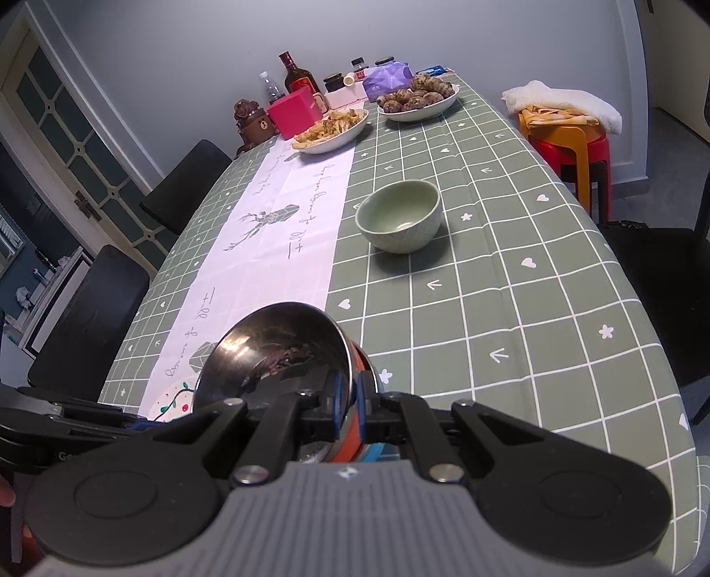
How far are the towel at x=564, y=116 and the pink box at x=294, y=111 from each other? Approximately 77.5 centimetres.
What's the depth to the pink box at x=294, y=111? Approximately 84.3 centimetres.
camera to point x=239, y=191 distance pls Approximately 76.8 centimetres.
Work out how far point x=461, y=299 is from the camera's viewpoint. Approximately 30.1 centimetres.
